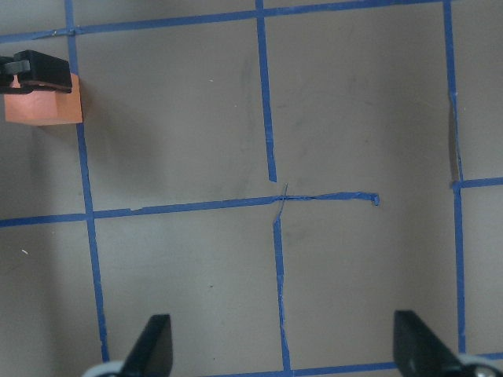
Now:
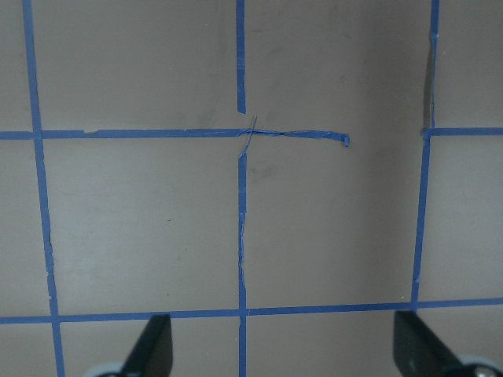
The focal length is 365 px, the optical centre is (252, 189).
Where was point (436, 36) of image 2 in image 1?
[455, 94]
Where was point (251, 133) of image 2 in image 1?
[284, 200]
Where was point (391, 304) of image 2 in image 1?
hidden
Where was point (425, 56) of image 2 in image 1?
[446, 114]
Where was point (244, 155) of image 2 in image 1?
[278, 220]
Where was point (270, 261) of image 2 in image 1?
[311, 322]
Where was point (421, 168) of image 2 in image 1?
[454, 220]
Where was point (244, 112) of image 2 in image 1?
[275, 181]
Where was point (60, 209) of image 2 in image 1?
[111, 282]
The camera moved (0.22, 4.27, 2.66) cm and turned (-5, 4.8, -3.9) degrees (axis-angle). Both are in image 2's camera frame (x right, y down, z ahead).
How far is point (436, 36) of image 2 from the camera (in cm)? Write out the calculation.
In image 1: (455, 94)
Lens distortion: small
With the camera's turn undone = (455, 94) rotated by (5, -4.8, 3.9) degrees = (428, 77)
Shift in y = 77 - 36 = 41 px
Pixels from centre = 77 - 189 = -112 px
Depth = (focal length * move down - pixels from centre * move ahead) / shift = (365 * 4.27 - (-112) * 2.66) / 41 = (1558.55 - (-297.92)) / 41 = 1856.47 / 41 = 45.3 cm
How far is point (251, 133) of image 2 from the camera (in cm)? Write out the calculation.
In image 1: (284, 200)
Lens distortion: small
With the camera's turn undone = (284, 200) rotated by (5, -4.8, 3.9) degrees = (254, 169)
Shift in y = 169 - 133 = 36 px
Pixels from centre = 169 - 189 = -20 px
Depth = (focal length * move down - pixels from centre * move ahead) / shift = (365 * 4.27 - (-20) * 2.66) / 36 = (1558.55 - (-53.2)) / 36 = 1611.75 / 36 = 44.8 cm
